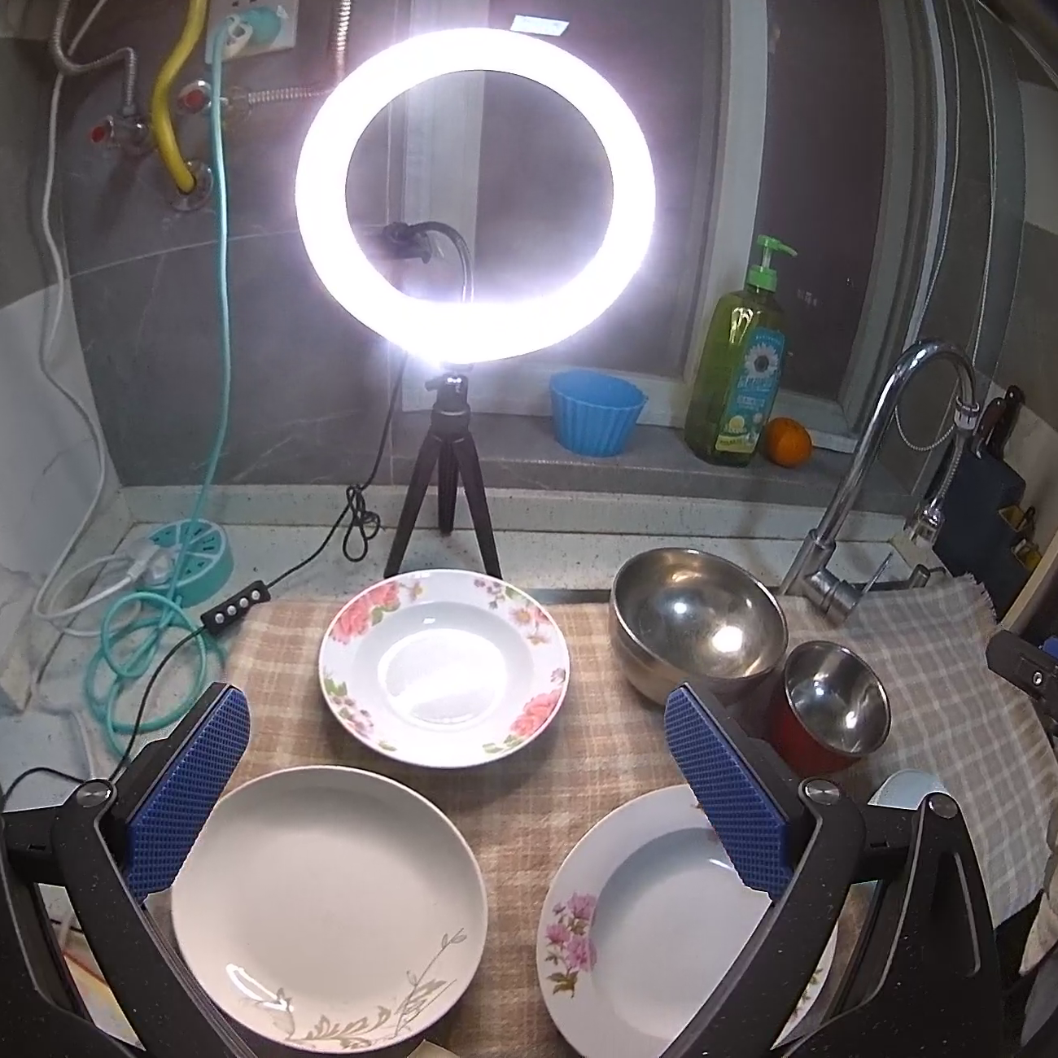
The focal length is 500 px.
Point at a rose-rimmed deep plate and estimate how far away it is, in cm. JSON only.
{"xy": [442, 666], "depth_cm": 37.1}
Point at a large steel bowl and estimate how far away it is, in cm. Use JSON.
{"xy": [695, 618], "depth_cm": 37.4}
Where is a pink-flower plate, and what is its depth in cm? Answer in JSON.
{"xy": [645, 916], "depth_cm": 21.8}
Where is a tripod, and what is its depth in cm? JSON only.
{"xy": [447, 446], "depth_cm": 41.0}
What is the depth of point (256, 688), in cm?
34.1
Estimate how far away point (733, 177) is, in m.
0.409
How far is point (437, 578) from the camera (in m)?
0.407
